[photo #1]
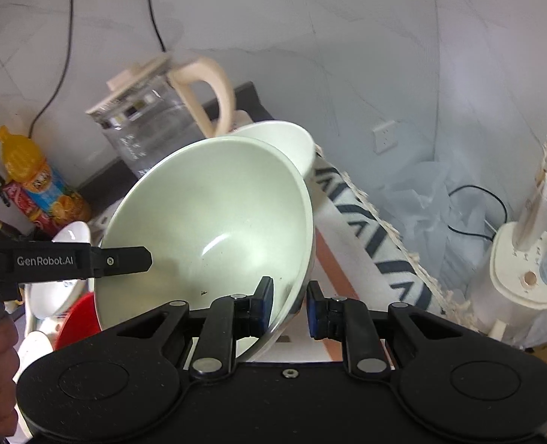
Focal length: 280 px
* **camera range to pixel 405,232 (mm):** 756
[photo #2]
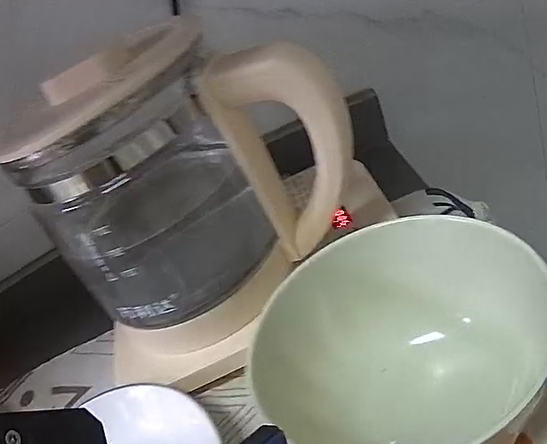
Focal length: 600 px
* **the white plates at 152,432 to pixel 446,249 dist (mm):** 208
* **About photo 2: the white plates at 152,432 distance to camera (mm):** 351
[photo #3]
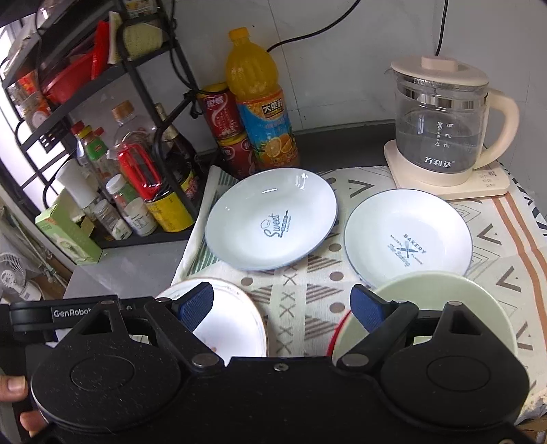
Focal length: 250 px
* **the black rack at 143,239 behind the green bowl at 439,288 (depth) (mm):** 264
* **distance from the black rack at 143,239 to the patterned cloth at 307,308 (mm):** 342
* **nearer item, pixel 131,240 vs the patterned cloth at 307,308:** patterned cloth at 307,308
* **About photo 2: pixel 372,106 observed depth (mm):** 513
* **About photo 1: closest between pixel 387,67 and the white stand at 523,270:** white stand at 523,270
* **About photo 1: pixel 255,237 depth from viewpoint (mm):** 191
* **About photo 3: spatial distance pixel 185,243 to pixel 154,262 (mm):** 71
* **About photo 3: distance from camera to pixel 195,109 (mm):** 398
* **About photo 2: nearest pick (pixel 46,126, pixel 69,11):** pixel 46,126
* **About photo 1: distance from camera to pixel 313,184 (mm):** 346
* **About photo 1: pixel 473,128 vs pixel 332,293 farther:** pixel 473,128
